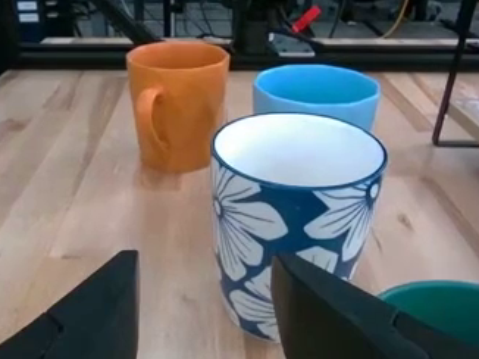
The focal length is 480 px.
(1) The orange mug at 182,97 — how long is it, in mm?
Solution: My estimate is 121 millimetres.
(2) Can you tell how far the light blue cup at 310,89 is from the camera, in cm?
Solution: It's roughly 38.1 centimetres from the lens.
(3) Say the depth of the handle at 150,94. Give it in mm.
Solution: The handle at 150,94 sits about 367 millimetres away.
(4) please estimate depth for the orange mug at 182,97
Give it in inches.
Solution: Depth: 15.1 inches.
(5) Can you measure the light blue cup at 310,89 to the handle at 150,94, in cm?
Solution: Around 12.8 centimetres, point to point.
